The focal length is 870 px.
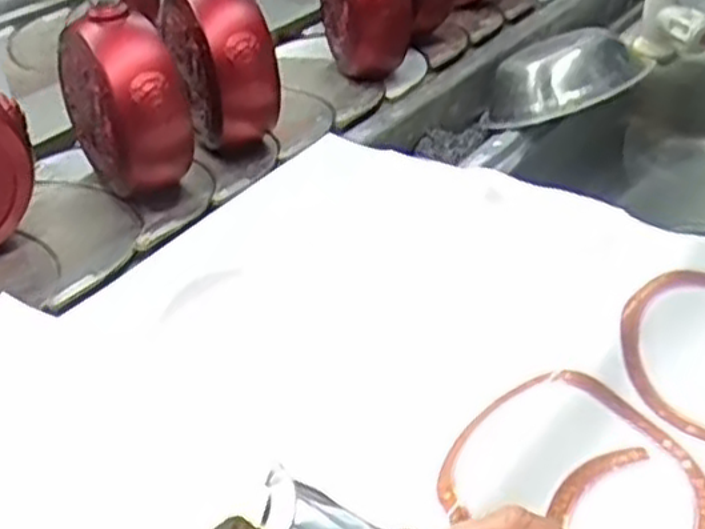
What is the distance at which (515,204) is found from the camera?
0.64 m

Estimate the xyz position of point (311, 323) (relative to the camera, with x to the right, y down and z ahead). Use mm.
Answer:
(-30, 43, 641)

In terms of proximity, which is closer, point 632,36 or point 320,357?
point 320,357

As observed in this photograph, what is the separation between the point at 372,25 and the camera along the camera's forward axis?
809 mm

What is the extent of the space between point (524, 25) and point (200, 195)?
492mm

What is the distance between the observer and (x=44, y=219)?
656 mm

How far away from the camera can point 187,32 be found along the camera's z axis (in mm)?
685

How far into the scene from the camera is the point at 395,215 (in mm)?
679

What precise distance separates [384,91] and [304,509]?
480mm

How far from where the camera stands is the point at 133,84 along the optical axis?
60.2 cm

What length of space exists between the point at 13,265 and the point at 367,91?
359 mm

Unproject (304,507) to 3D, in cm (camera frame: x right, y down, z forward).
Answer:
(-2.4, 12.3, 44.8)

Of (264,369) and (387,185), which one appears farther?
(387,185)

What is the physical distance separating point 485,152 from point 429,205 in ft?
0.44

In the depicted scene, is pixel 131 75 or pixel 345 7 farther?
pixel 345 7

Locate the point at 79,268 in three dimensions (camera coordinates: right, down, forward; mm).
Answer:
(-194, 3, 616)

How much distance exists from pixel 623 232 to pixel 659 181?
1.142ft

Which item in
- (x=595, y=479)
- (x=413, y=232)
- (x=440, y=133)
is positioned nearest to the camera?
(x=595, y=479)

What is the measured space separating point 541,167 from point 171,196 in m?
0.33

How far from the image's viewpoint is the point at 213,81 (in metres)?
0.68

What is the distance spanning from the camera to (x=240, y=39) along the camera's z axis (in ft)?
2.18

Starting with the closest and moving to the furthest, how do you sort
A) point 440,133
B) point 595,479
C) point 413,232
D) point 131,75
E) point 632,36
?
point 595,479 < point 131,75 < point 413,232 < point 440,133 < point 632,36

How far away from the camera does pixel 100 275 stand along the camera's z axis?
59.3 centimetres
